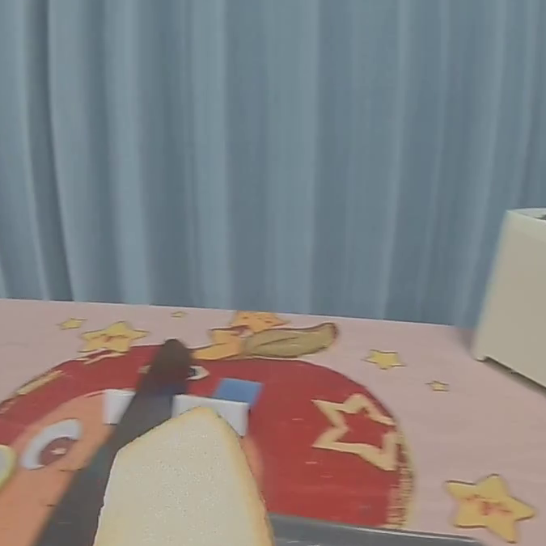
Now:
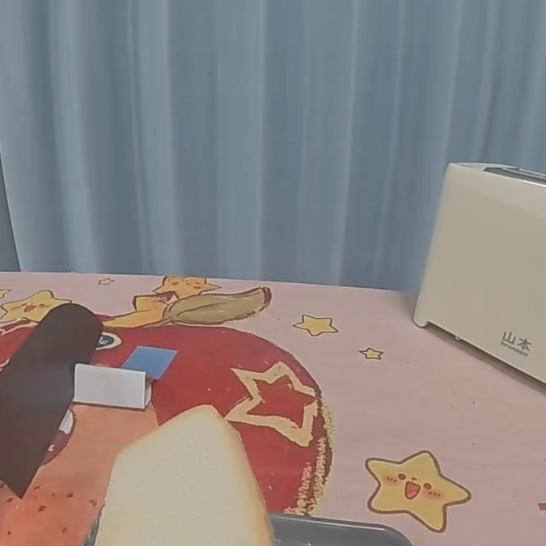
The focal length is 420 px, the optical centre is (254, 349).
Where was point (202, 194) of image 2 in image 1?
[253, 228]
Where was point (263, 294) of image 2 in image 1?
[330, 329]
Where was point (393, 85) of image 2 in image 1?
[436, 123]
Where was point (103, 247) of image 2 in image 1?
[154, 276]
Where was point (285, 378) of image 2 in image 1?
[363, 409]
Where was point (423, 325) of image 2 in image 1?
[481, 359]
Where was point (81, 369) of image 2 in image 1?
[180, 399]
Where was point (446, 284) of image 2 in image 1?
[505, 322]
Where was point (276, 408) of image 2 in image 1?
[359, 436]
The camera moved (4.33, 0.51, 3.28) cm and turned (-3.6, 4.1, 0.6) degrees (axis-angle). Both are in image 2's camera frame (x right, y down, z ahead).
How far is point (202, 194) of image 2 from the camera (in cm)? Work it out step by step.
Match in image 1: (253, 228)
Lens distortion: too large to triangulate
Estimated depth: about 92.4 cm
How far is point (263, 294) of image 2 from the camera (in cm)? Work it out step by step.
Match in image 1: (330, 329)
Lens distortion: small
Corrected for the turn = (330, 329) rotated by (3.6, -4.1, -0.6) degrees = (299, 302)
Disparity in x = 299 - 263 = 36 px
Pixels from centre = 299 - 254 = 45 px
Depth = (focal length * move right - pixels from centre * move ahead) / disparity = (420 * 4.33 - 45 * 3.28) / 36 = (1818.6 - 147.6) / 36 = 1671 / 36 = 46.4 cm
